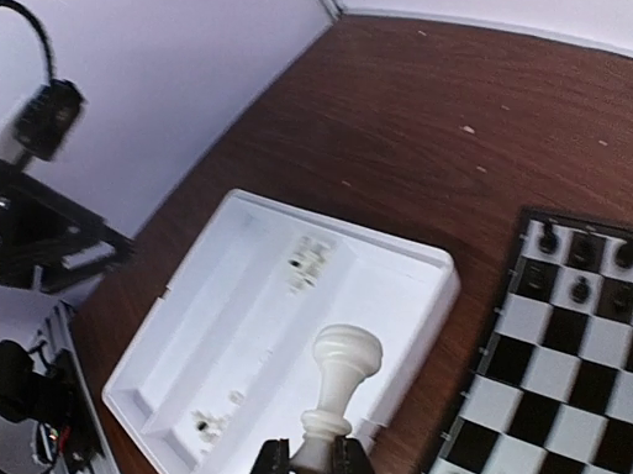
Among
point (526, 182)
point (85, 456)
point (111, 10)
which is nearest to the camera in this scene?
point (526, 182)

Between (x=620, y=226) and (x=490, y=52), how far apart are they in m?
0.280

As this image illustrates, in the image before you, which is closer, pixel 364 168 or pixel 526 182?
pixel 526 182

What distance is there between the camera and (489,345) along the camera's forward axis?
0.899 feet

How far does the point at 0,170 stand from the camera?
0.186m

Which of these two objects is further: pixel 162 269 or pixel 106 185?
pixel 106 185

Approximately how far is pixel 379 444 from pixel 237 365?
16.0cm

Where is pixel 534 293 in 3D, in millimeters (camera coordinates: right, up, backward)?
(159, -41, -275)

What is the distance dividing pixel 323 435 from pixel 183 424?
0.346 meters

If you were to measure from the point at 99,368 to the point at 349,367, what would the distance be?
1.664 feet

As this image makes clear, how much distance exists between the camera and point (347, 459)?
0.263 ft

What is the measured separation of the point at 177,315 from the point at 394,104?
34.8cm

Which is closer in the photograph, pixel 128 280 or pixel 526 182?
pixel 526 182

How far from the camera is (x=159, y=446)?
13.93 inches

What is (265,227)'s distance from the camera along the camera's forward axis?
1.515 feet

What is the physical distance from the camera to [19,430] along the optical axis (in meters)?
0.507

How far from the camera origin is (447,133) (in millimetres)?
410

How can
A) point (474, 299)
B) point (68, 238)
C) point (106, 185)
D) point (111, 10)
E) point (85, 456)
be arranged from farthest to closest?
1. point (106, 185)
2. point (111, 10)
3. point (85, 456)
4. point (474, 299)
5. point (68, 238)

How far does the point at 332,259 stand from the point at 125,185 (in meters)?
0.404

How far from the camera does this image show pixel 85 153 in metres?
0.541

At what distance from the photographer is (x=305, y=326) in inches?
14.15

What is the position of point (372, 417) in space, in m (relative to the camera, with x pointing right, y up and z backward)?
(0.039, -0.125, -0.272)

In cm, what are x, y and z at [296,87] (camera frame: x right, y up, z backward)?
(-2.8, 22.1, -59.3)
